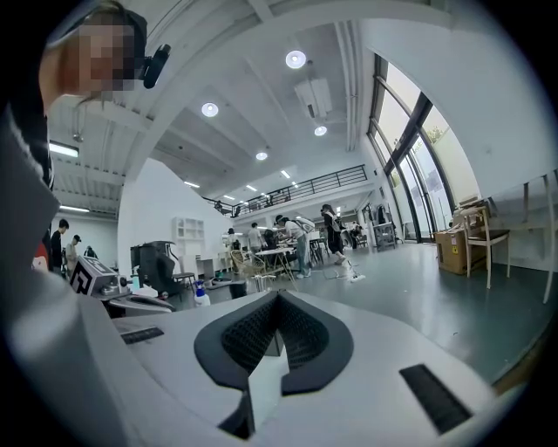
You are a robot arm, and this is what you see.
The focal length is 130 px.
### How far from the camera would you say the surface at (343, 191) is?
a. 1.16 meters
b. 10.93 meters
c. 5.18 meters
d. 2.46 meters
c. 5.18 meters

### Tell me the distance from the camera to the surface at (228, 170).
a. 3.58 meters
b. 5.10 meters
c. 7.27 meters
c. 7.27 meters

### the depth at the surface at (357, 146)?
a. 7.41 meters
b. 3.31 meters
c. 4.95 meters
c. 4.95 meters

### Camera-to-surface at (236, 223) range?
a. 3.88 meters
b. 6.87 meters
b. 6.87 meters

### For this image, determine the depth of the surface at (388, 236).
a. 0.51 meters
b. 1.75 meters
c. 0.95 meters
d. 3.25 meters
d. 3.25 meters

